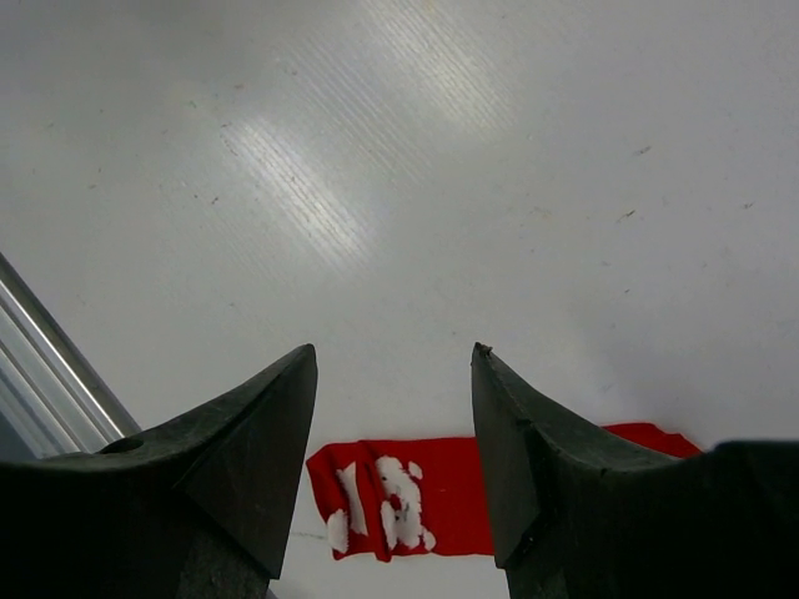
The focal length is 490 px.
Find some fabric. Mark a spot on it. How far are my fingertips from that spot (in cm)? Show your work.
Where the fingertips would meet: at (392, 358), depth ≈ 14.9 cm
Fabric: at (392, 498), depth ≈ 32.9 cm
Ahead = object depth − fingertip depth = 32.9 − 14.9 = 18.0 cm
Right of the fingertips ≈ -0.6 cm
Down from the fingertips ≈ 11.7 cm
Distance = √(ahead² + right² + down²) = √(18.0² + (-0.6)² + 11.7²) = 21.5 cm
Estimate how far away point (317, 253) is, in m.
0.330
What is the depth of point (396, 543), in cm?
31.9
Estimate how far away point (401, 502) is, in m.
0.329
